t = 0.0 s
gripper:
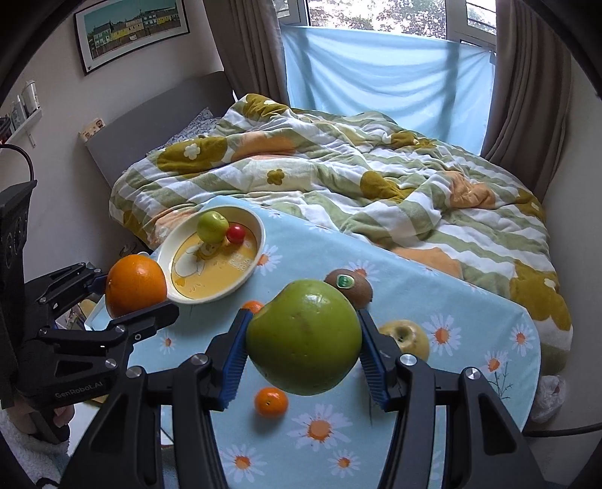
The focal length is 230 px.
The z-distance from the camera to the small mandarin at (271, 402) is 20.6 cm.
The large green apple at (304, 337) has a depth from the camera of 8.2 cm.
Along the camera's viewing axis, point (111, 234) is 101.9 cm out.
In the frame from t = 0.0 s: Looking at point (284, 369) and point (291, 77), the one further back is point (291, 77).
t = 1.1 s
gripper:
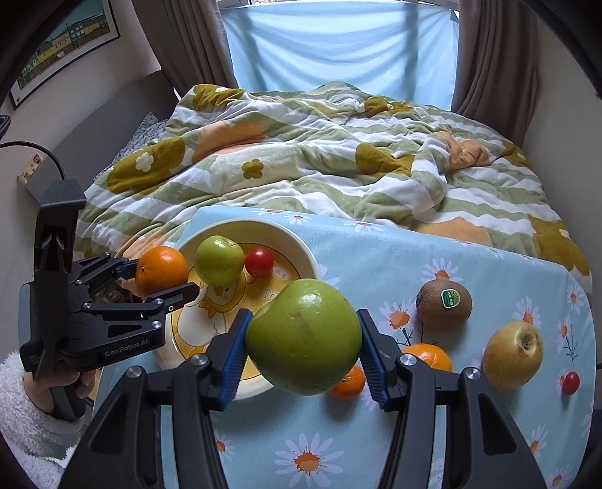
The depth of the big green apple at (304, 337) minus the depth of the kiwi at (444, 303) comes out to -10.1 cm.
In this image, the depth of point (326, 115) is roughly 77.4 cm.
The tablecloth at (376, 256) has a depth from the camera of 25.9 cm.
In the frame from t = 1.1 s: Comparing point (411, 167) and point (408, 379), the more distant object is point (411, 167).
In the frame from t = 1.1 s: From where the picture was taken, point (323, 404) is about 18.4 cm away.
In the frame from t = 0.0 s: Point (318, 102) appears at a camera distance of 134.6 cm.
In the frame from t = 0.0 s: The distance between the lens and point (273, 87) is 121.6 cm.
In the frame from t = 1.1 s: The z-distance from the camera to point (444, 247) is 25.1 cm.
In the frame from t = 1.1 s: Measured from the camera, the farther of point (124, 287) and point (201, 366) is point (124, 287).
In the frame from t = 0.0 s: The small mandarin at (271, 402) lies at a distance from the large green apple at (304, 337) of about 17.7 cm.
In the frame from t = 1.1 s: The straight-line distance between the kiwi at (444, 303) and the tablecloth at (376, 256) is 9.9 cm.
